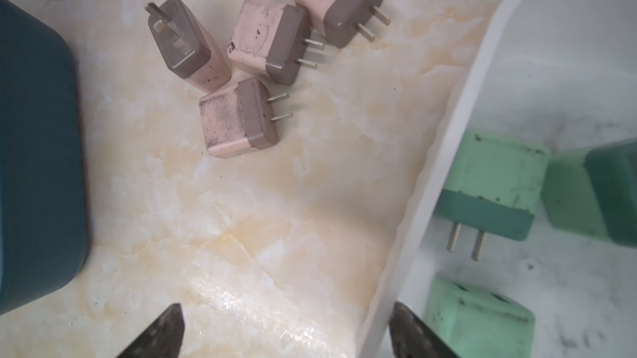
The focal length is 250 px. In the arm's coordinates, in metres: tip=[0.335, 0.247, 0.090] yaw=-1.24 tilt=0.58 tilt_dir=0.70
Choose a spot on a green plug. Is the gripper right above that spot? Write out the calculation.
Green plug: at (490, 196)
Where the gripper would land: (316, 273)
Gap right in the image: about 0.093 m
Gap up in the image: about 0.048 m
Image right, in the arm's axes = (cos(yaw), sin(yaw)) = (cos(-1.24), sin(-1.24)) = (0.325, -0.946)
Image up, in the arm's axes = (-sin(yaw), cos(yaw)) = (0.946, 0.325)
Move = gap right * image right + gap up * image up = 0.093 * (0.325, -0.946) + 0.048 * (0.946, 0.325) = (0.076, -0.072) m
Target = tip + move = (0.335, 0.247) + (0.076, -0.072) = (0.411, 0.175) m
Length of the move = sqrt(0.076^2 + (-0.072)^2) = 0.105 m
Lined up (within 0.02 m)? 0.105 >= 0.02, so no
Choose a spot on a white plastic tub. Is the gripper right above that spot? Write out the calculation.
White plastic tub: at (553, 86)
Where the gripper would land: (316, 273)
Gap right in the image: about 0.141 m
Gap up in the image: about 0.109 m
Image right, in the arm's axes = (cos(yaw), sin(yaw)) = (cos(-1.24), sin(-1.24)) = (0.325, -0.946)
Image up, in the arm's axes = (-sin(yaw), cos(yaw)) = (0.946, 0.325)
Move = gap right * image right + gap up * image up = 0.141 * (0.325, -0.946) + 0.109 * (0.946, 0.325) = (0.149, -0.098) m
Target = tip + move = (0.335, 0.247) + (0.149, -0.098) = (0.484, 0.149) m
Length of the move = sqrt(0.149^2 + (-0.098)^2) = 0.178 m
Lined up (within 0.02 m)? 0.178 >= 0.02, so no
